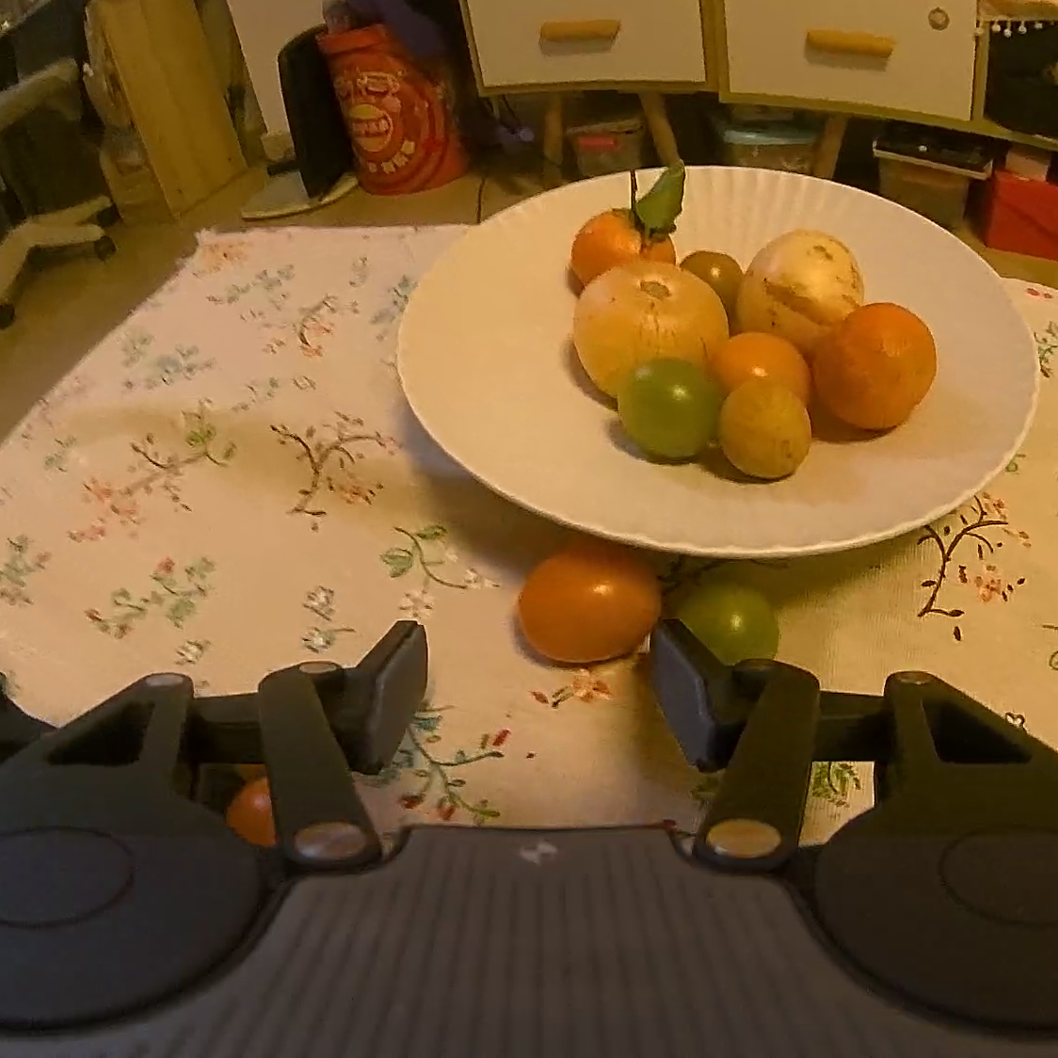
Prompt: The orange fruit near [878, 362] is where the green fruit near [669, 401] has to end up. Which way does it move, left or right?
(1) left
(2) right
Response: (2) right

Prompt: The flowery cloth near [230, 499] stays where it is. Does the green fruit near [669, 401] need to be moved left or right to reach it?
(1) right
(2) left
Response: (2) left

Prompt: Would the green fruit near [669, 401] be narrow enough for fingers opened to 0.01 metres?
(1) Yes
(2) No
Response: (2) No

